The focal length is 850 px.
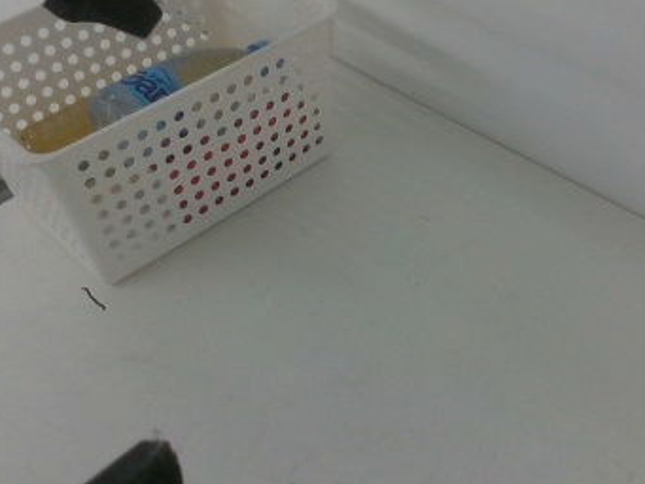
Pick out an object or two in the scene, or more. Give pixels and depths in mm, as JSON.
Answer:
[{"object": "table", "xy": [513, 373], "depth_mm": 590}, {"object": "bin", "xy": [173, 146], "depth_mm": 627}]

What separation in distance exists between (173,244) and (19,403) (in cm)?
16.6

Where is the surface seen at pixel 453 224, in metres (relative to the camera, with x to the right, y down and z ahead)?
(0.108, -0.015, 0.701)

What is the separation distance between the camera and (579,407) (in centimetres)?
56.6

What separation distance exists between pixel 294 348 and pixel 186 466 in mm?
114

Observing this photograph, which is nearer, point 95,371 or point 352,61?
point 95,371

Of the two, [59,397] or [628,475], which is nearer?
[628,475]

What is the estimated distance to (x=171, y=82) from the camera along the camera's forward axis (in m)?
0.69

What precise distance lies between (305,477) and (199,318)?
0.16m

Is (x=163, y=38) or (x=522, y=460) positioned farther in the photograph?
(x=163, y=38)

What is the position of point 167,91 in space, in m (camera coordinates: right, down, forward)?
(-0.119, -0.116, 0.679)

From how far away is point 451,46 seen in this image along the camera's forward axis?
29.32 inches

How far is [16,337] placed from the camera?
649 mm

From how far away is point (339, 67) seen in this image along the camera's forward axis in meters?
0.87

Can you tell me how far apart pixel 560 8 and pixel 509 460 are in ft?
1.10

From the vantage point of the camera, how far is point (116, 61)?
0.77 m

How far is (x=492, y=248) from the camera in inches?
26.70

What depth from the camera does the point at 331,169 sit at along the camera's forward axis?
0.76 metres
